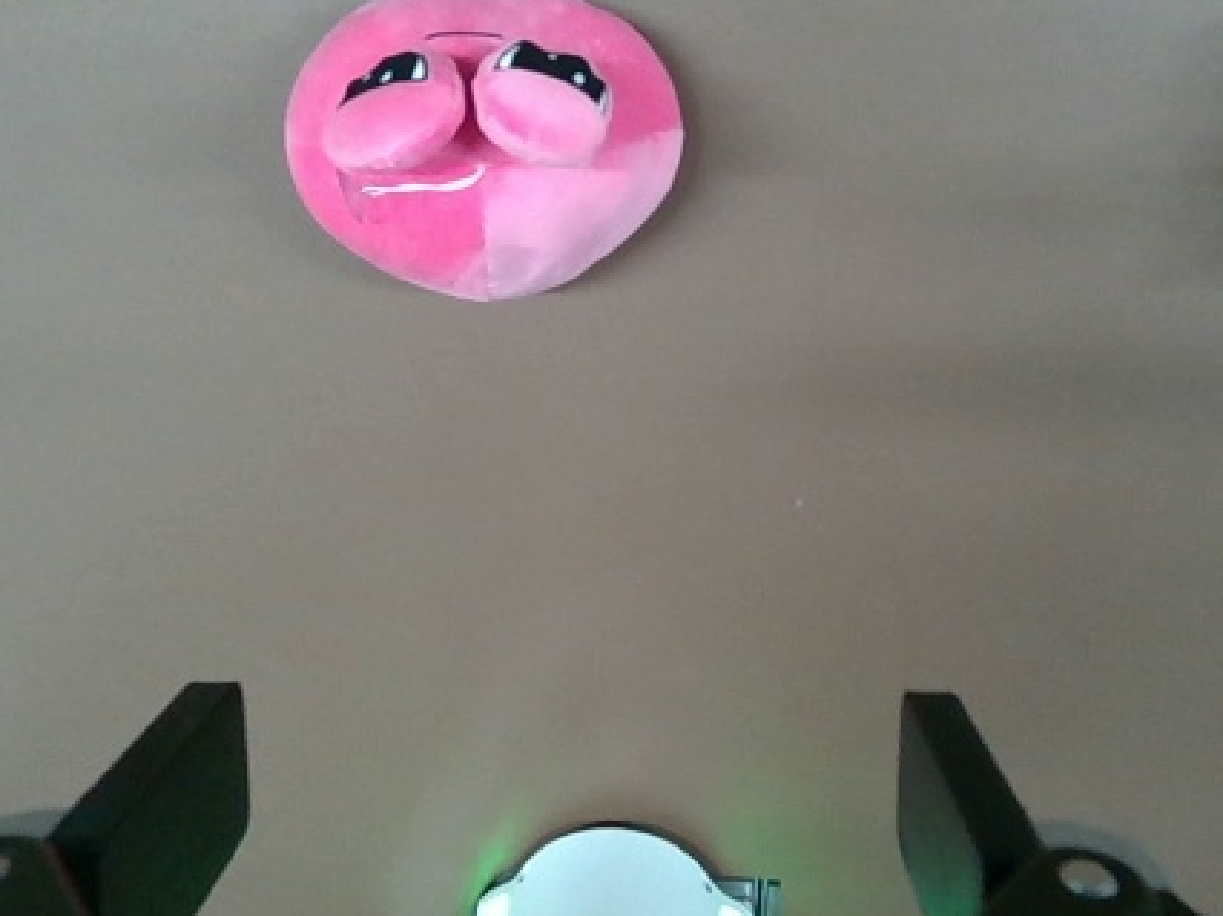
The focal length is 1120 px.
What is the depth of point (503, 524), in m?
0.669
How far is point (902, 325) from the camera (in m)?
0.625
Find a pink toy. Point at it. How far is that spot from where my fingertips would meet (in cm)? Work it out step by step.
Where the fingertips would meet: at (575, 760), depth ≈ 16.4 cm
Pink toy: at (480, 124), depth ≈ 45.0 cm
Forward = object depth - fingertip depth = 45.0 - 16.4 = 28.6 cm
Right of the fingertips ≈ -5.6 cm
Down from the fingertips ≈ -14.9 cm
Straight-line distance = √(forward² + right² + down²) = √(28.6² + (-5.6)² + (-14.9)²) = 32.7 cm
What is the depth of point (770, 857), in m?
0.719
